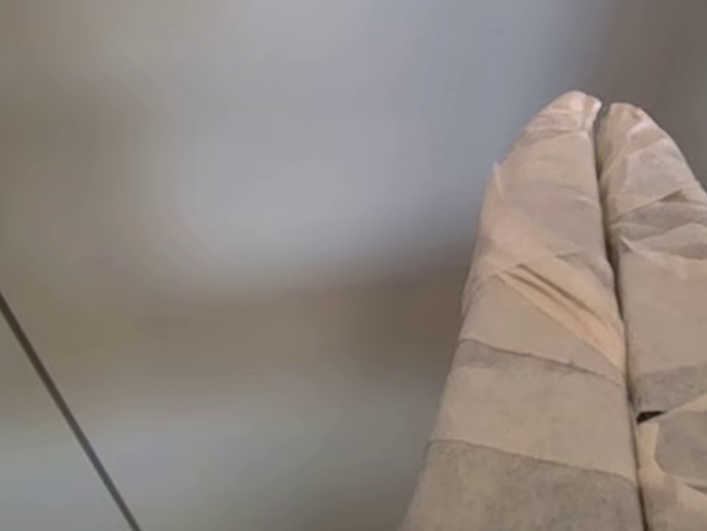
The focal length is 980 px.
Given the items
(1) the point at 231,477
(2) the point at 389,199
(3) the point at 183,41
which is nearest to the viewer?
(3) the point at 183,41

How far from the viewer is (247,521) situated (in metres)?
0.749

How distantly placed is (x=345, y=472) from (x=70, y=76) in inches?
15.34

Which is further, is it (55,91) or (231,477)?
(231,477)

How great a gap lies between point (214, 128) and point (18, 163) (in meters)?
0.085

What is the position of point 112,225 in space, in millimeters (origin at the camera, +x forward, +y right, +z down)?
(501, -115, -21)

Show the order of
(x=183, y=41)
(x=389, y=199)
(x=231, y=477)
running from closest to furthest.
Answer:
1. (x=183, y=41)
2. (x=389, y=199)
3. (x=231, y=477)

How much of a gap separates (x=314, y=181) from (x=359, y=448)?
26.5cm

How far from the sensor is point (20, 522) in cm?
68.1

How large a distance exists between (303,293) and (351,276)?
0.028m

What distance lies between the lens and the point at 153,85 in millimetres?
443

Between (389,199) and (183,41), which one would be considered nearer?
(183,41)

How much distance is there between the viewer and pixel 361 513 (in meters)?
0.783

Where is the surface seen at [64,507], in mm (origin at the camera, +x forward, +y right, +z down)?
(681, -182, 153)

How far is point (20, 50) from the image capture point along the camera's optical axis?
0.418m

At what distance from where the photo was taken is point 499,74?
1.567 feet

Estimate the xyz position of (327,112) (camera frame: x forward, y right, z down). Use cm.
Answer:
(47.4, -1.2, -7.4)

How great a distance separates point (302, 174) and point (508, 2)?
0.439 feet

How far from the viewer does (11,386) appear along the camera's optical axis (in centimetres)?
57.6

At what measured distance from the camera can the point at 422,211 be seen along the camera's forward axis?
539 millimetres

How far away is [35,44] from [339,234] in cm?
18.8

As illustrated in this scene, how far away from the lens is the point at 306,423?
66.8 cm
